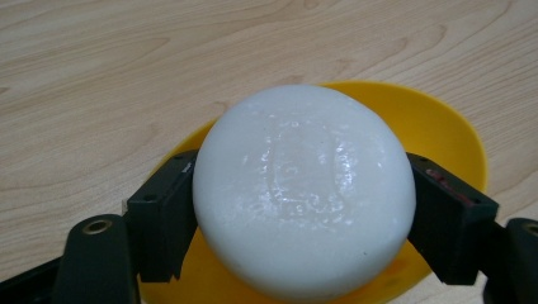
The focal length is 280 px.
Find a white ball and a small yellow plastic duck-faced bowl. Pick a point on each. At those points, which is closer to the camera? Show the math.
White ball: pixel (303, 188), depth ≈ 7.0 cm
Small yellow plastic duck-faced bowl: pixel (435, 134), depth ≈ 10.9 cm
Compare the depths: 7.0 < 10.9
Closer to the camera: white ball
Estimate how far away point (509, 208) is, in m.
0.149
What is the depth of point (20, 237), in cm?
13.2
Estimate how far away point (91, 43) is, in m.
0.179
